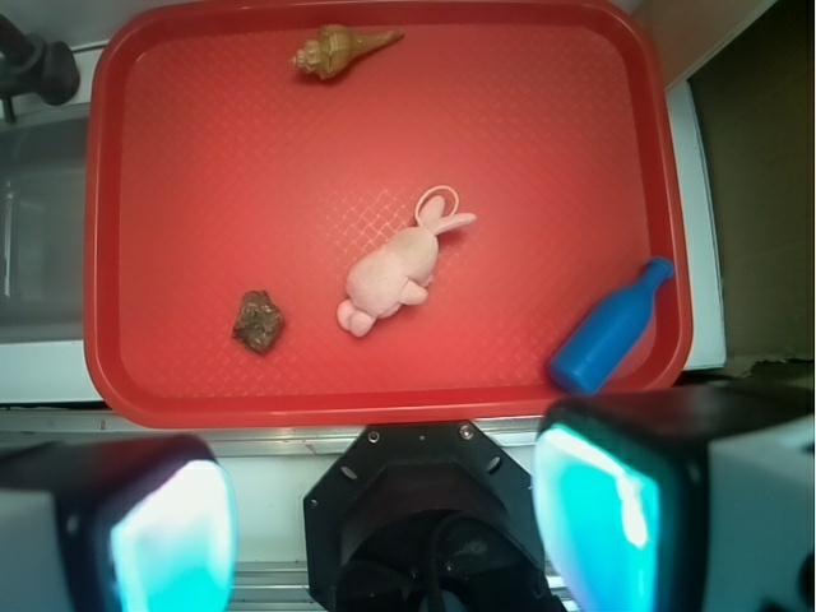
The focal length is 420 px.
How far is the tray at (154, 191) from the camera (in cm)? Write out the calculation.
True size: about 40.7 cm
Opposite edges: (87, 214), (681, 214)
Size in pixels = 681 - 87 = 594 px
Distance from the camera = focal length * true size / size in pixels = 420 * 40.7 / 594 = 28.8 cm
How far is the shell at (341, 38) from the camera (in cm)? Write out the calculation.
True size: about 2.5 cm
Opposite edges: (334, 26), (354, 60)
Size in pixels = sqrt((354 - 334)^2 + (60 - 26)^2) = 39 px
Distance from the camera = focal length * true size / size in pixels = 420 * 2.5 / 39 = 26.9 cm
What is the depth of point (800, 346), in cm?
24.2
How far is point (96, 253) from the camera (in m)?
0.269
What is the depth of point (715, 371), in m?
0.295
